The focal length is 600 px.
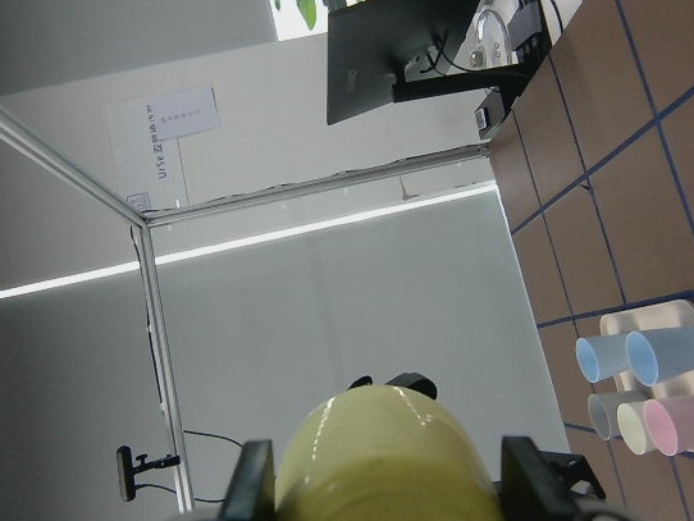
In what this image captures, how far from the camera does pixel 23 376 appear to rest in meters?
2.541

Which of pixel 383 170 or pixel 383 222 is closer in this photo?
pixel 383 170

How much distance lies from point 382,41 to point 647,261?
2.166 ft

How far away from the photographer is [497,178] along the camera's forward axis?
1.513 metres

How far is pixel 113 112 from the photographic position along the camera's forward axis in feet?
9.236

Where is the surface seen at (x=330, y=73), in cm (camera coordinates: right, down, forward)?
(-3.4, -39.5, 125.5)

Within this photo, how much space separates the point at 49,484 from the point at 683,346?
98.20 inches

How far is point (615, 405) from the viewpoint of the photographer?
101.7 cm

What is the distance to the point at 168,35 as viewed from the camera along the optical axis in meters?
2.933

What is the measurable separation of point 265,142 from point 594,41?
2.034 meters

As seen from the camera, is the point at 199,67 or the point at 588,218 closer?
the point at 588,218

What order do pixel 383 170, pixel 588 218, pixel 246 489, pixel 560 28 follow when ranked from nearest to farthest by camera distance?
pixel 246 489 < pixel 588 218 < pixel 560 28 < pixel 383 170

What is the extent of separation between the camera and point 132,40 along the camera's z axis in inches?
115.16

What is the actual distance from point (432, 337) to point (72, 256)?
162.8 cm

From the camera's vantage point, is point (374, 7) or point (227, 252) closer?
point (374, 7)

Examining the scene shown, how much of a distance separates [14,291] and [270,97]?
144.7 cm

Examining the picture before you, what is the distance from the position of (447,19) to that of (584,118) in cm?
38.6

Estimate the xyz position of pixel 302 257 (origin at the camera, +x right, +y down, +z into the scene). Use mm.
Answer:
(-196, -12, 2634)

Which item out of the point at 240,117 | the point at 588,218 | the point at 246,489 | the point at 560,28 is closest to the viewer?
the point at 246,489

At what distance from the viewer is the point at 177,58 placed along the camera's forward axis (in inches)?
114.45

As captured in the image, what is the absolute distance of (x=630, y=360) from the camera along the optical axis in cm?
87.1

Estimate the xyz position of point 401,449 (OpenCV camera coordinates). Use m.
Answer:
(0.014, 0.049, 0.154)

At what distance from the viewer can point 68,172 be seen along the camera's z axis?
1.105 meters
